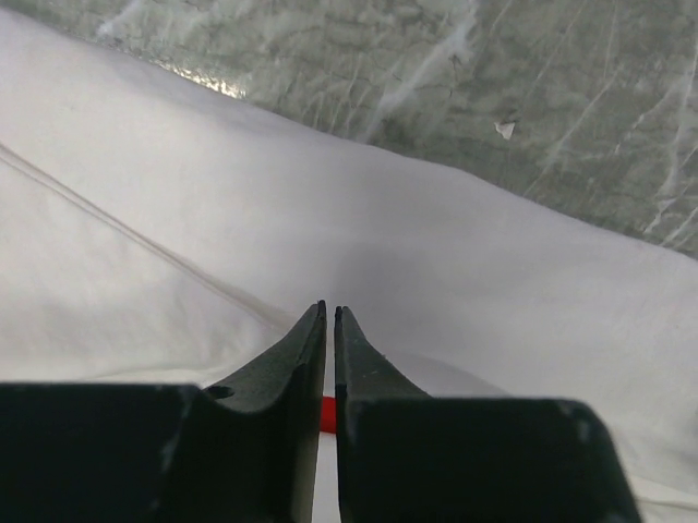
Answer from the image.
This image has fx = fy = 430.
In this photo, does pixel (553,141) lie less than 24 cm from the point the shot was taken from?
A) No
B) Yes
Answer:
B
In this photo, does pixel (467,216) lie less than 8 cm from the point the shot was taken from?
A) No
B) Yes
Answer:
A
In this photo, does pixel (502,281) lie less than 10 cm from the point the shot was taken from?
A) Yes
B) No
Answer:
B
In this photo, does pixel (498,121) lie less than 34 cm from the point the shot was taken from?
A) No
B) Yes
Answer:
B
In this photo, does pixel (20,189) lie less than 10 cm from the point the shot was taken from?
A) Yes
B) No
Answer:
B
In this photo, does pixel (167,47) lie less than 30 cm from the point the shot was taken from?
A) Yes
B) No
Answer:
A
